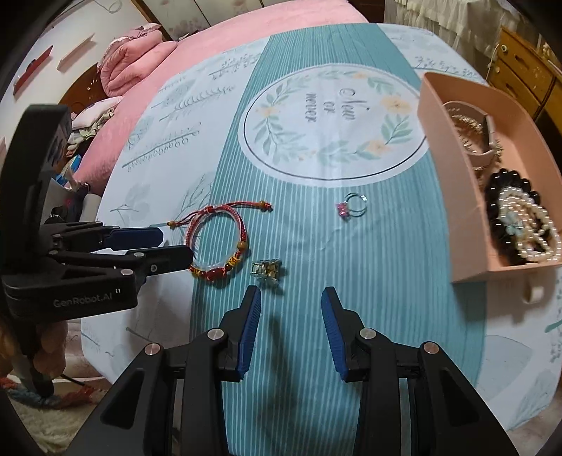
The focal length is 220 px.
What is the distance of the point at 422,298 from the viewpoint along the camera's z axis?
0.397 ft

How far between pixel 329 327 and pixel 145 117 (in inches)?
20.12

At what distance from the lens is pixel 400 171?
150 millimetres

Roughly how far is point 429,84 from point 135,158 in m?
0.412

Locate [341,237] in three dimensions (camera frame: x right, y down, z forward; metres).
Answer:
(0.036, -0.003, 0.149)

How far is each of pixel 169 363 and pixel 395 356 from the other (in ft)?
0.278

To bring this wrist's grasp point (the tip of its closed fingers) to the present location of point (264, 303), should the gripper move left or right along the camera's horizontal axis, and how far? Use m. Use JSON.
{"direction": "left", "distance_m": 0.020}

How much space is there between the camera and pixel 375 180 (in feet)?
0.505

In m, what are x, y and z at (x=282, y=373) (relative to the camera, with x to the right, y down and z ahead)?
(-0.005, 0.092, 0.130)

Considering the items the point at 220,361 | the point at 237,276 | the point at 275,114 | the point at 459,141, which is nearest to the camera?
the point at 220,361

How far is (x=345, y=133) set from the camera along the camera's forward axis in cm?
17.4

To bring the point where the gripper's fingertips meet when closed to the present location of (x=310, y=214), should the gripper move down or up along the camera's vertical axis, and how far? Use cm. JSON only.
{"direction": "up", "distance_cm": 5.7}

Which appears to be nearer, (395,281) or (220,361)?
(220,361)

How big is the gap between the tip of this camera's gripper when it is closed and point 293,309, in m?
0.017

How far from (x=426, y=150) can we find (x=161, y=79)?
1.333 metres

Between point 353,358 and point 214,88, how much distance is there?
0.385m

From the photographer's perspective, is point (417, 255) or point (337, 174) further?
point (337, 174)

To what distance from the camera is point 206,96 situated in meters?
0.266

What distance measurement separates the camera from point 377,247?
0.458 ft

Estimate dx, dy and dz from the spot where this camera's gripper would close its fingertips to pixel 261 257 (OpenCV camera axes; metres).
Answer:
(-0.023, -0.024, 0.031)

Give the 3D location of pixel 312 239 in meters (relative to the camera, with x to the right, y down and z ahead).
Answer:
(0.016, -0.001, 0.154)

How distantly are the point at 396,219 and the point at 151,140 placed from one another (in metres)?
0.368

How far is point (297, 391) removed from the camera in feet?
0.406

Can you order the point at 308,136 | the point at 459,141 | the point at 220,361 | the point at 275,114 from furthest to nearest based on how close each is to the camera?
the point at 275,114 > the point at 308,136 > the point at 459,141 > the point at 220,361

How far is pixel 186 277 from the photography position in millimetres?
174

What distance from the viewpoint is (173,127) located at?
0.264m

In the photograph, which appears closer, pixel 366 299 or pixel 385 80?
pixel 366 299
